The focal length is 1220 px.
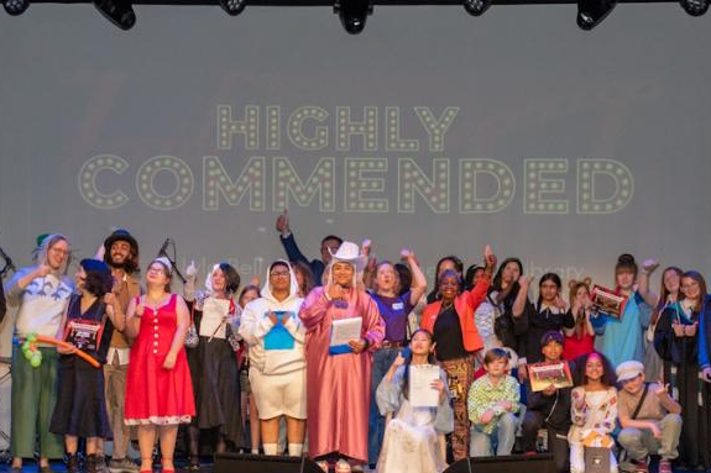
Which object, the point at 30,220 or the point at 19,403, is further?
the point at 30,220

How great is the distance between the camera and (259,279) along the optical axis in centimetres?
1006

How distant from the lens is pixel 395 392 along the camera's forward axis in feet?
26.1

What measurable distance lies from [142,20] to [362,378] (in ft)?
13.7

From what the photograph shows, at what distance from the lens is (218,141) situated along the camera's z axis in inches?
402

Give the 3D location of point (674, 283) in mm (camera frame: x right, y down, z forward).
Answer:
(2391, 352, 9083)

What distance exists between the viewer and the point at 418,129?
10.2 meters

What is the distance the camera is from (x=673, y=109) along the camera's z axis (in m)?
10.1

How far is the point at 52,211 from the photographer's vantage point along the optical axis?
1020 centimetres

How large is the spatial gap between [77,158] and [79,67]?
0.78m

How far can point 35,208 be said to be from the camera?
10212 mm

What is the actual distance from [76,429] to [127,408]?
0.37m

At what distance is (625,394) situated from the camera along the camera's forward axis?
841cm

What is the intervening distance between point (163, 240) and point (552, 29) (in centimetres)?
371

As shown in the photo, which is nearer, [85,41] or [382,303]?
[382,303]

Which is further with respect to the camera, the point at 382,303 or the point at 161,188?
the point at 161,188

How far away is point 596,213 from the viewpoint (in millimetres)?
10079

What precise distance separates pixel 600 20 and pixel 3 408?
5.67 meters

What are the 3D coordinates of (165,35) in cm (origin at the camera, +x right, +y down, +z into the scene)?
(-160, -170, 1036)

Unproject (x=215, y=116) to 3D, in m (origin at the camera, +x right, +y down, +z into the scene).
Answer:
(-1.16, -1.00, 10.23)

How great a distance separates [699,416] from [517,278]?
5.51 feet
